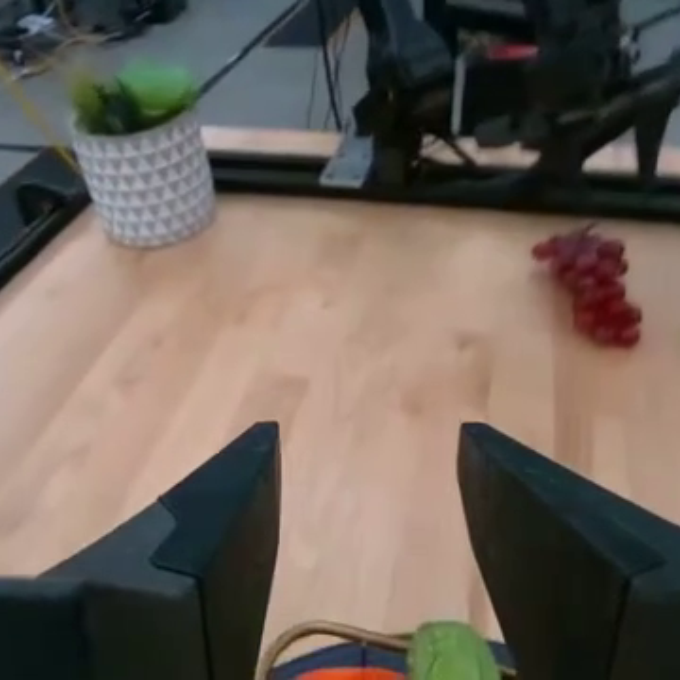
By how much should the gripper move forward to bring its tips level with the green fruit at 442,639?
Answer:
About 1.9 inches.
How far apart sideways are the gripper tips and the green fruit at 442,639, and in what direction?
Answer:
For the green fruit at 442,639: 1.2 inches to the right.
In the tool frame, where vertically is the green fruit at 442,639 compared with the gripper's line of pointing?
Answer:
It's 3.7 inches down.
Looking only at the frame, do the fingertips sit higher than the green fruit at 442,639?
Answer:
Yes.
